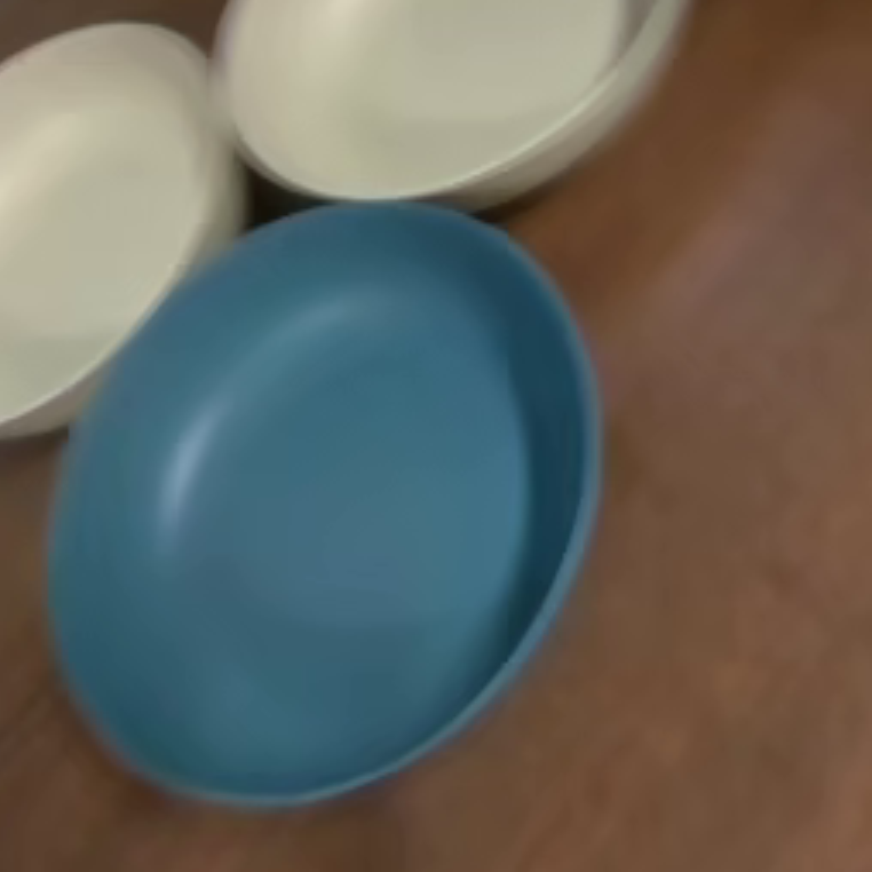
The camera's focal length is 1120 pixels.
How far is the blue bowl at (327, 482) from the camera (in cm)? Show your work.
Actual size ≈ 20.0 cm
Edge pixels: (324, 211), (324, 798)
Size in the image = 798 - 211 = 587 px
Distance from the camera = focal length * actual size / size in the image = 1120 * 20.0 / 587 = 38.2 cm
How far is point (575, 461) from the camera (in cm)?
34.8
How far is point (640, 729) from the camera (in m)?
0.330
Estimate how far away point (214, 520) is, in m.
0.415
